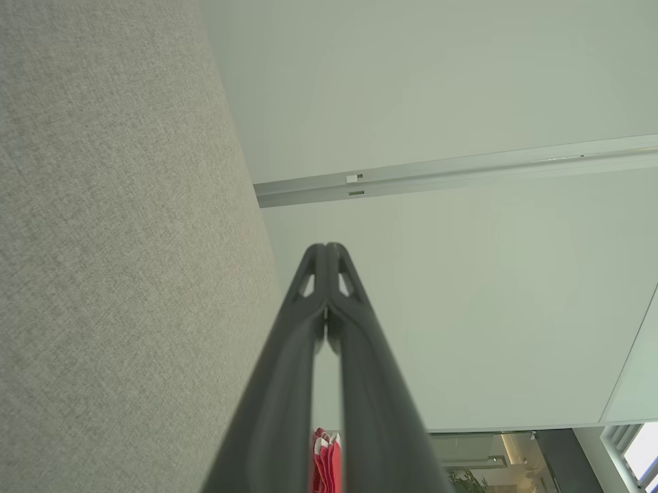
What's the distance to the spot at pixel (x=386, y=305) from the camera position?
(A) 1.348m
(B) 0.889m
(B)
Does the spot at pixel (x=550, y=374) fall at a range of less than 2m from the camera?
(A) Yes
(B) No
(A)
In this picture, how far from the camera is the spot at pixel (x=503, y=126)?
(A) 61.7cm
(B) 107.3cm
(A)
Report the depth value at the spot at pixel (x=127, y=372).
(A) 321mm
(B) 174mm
(B)
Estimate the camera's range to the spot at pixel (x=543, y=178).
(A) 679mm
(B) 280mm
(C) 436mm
(A)
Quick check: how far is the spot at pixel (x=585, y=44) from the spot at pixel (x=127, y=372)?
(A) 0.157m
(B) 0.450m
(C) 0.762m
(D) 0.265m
(C)
